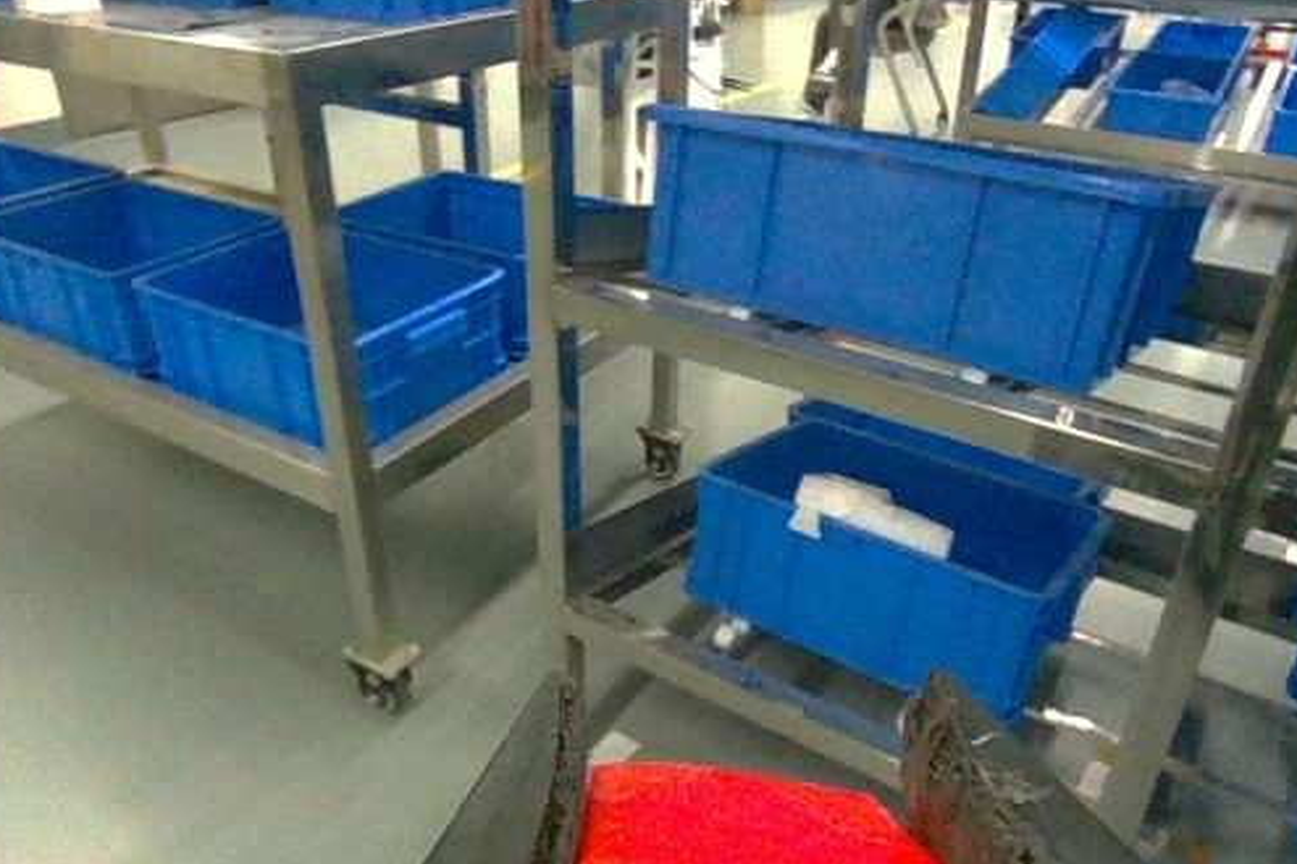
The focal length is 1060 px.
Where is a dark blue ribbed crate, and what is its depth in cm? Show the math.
Location: (888, 237)
Edge pixels: (898, 342), (931, 142)
Apparent size = sqrt((931 - 898)^2 + (342 - 142)^2) = 203 px
Physical size: about 17.3 cm
Depth = focal length * physical size / apparent size = 1060 * 17.3 / 203 = 90.3 cm
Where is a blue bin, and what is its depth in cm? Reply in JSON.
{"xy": [53, 263], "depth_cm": 155.0}
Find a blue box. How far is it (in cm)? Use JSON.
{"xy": [865, 602], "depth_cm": 117.3}
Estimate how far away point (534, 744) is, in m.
0.088
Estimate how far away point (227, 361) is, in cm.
141.4
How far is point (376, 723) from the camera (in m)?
1.499
